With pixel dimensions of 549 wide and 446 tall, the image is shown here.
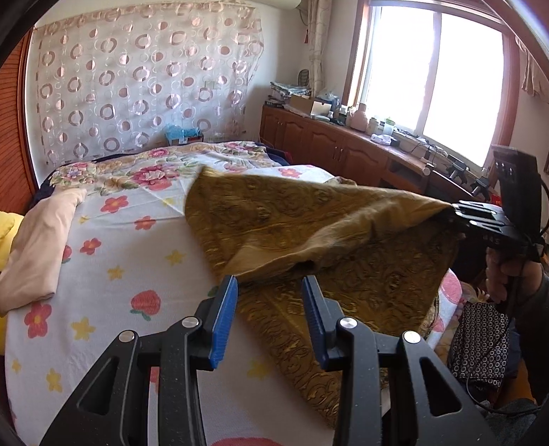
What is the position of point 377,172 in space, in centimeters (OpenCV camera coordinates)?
(66.5, -32.6, 127.3)

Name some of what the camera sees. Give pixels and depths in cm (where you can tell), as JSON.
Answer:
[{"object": "yellow pillow", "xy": [1, 225]}, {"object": "garment", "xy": [310, 221]}, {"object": "pink folded cloth", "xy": [39, 253]}, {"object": "circle-patterned curtain", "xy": [141, 90], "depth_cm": 135.5}]

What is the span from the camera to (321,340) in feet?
0.233

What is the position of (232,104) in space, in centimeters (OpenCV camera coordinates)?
(-40.5, -116.5, 188.1)

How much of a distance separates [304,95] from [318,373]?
7.121 feet

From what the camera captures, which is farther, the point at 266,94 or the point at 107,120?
the point at 266,94

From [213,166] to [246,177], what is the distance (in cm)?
94.0

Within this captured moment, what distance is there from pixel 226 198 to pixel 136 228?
14.2 centimetres

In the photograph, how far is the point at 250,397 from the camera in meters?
0.133

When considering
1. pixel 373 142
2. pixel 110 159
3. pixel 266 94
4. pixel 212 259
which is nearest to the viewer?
pixel 212 259

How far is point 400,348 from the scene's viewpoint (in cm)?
6.2

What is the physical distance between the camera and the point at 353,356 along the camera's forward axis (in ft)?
0.189

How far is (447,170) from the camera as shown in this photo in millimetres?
1095

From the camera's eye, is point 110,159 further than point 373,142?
No

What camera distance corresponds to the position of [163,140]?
1738 mm

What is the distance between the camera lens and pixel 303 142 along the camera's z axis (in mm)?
1765

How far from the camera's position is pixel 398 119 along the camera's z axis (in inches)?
55.93

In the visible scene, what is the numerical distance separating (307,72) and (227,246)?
2344 mm
